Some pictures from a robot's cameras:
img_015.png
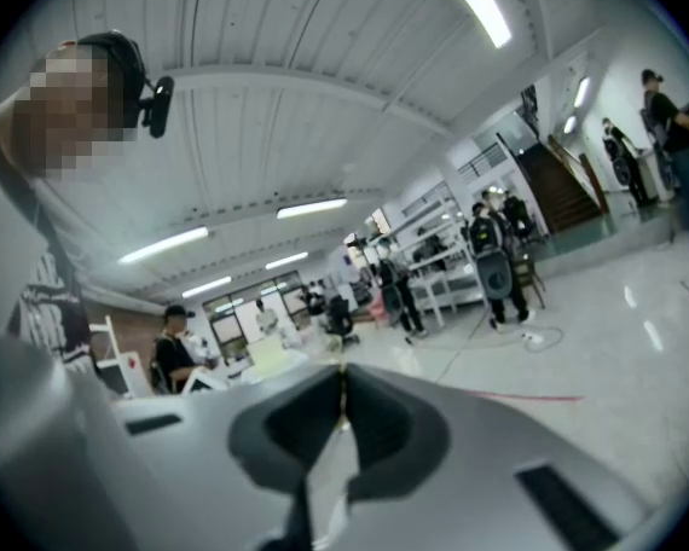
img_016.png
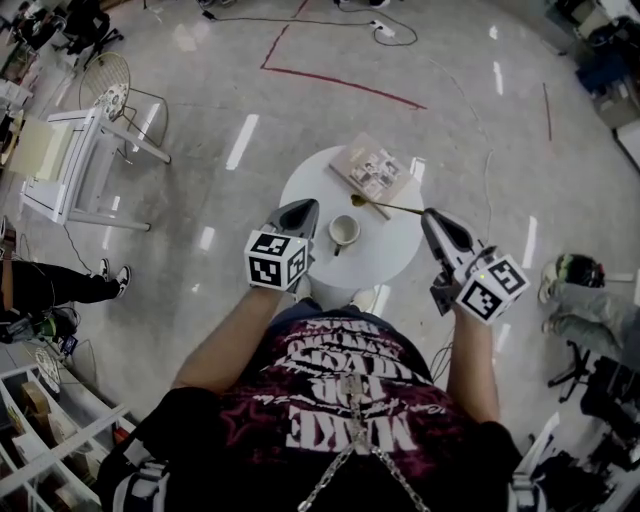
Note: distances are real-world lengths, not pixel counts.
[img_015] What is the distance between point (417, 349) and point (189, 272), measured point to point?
4.73 metres

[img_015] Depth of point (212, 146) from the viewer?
1.26 metres

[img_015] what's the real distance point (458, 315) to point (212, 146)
3.75 metres

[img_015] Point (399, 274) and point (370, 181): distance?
2.00 metres

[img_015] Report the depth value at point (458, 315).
2.52 metres

